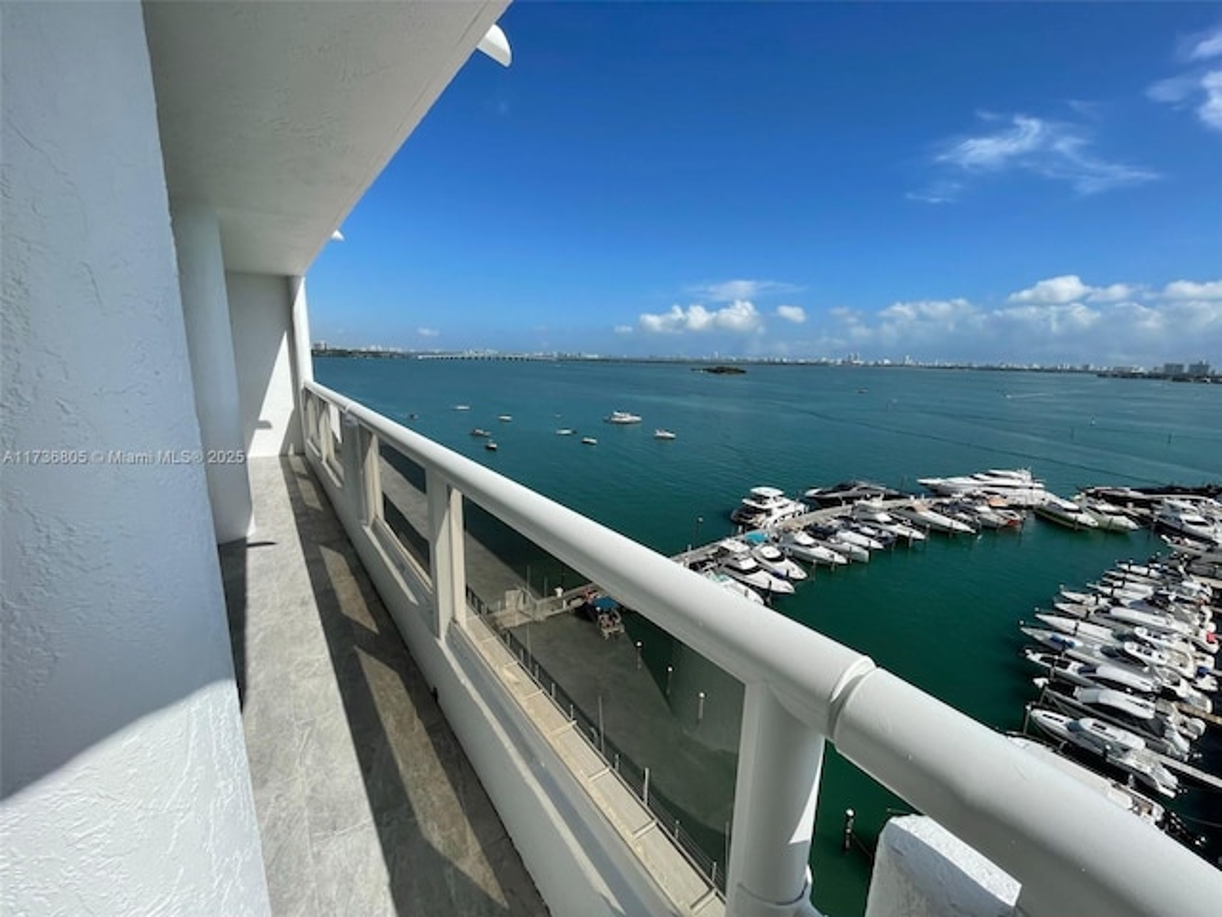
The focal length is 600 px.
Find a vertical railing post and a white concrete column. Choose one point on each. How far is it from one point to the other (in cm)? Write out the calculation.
Vertical railing post: pixel (445, 553), depth ≈ 251.7 cm
White concrete column: pixel (214, 367), depth ≈ 417.7 cm
Gap in the image plane ≈ 229.3 cm
Depth gap = 417.7 - 251.7 = 166.0 cm
Straight-line distance = √(gap in the image plane² + depth gap²) = √(229.3² + 166.0²) = 283.1 cm
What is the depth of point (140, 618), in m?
1.575
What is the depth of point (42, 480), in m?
1.506
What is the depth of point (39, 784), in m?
1.500
